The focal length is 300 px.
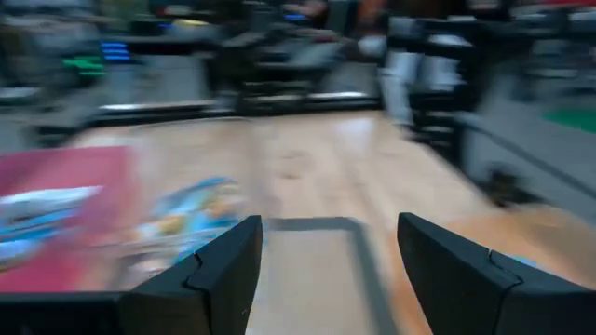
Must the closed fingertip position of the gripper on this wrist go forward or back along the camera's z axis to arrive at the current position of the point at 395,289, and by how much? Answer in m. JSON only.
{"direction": "forward", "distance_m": 0.189}

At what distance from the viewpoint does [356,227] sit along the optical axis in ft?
1.254

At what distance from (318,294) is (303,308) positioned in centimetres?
2.2

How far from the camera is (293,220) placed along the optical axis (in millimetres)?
397

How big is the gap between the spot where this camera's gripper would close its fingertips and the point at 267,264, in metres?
0.238

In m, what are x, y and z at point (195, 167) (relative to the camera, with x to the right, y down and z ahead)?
(-0.184, -0.005, 0.525)

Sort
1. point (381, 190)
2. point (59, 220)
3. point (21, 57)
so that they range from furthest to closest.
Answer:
point (21, 57)
point (381, 190)
point (59, 220)

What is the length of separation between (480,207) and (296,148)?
1.072 ft

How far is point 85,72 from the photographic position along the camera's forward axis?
13.413 ft

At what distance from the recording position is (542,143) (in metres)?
2.676

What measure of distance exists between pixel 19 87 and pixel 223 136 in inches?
177.87

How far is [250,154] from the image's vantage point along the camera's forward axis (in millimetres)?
567

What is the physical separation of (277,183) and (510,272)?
42.1 centimetres

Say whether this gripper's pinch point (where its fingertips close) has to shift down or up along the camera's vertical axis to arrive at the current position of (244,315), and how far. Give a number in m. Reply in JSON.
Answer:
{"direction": "down", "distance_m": 0.021}

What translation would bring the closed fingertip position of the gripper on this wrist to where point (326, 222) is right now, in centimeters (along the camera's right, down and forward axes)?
(2.3, 4.8, 28.1)

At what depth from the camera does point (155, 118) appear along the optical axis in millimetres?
725

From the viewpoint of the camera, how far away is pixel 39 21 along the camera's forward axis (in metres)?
3.615

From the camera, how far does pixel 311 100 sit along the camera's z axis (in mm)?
797

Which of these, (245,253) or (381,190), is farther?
(381,190)

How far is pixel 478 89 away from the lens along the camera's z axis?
82.6 cm

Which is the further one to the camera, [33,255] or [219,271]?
[33,255]

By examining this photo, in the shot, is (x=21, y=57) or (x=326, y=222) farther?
(x=21, y=57)

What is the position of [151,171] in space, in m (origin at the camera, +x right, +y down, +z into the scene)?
(-0.257, 0.002, 0.517)

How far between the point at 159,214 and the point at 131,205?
0.092m

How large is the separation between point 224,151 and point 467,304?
549mm

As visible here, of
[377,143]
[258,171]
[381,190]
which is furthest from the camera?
[377,143]

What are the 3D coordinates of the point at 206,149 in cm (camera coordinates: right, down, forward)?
(-18.4, -4.2, 59.0)
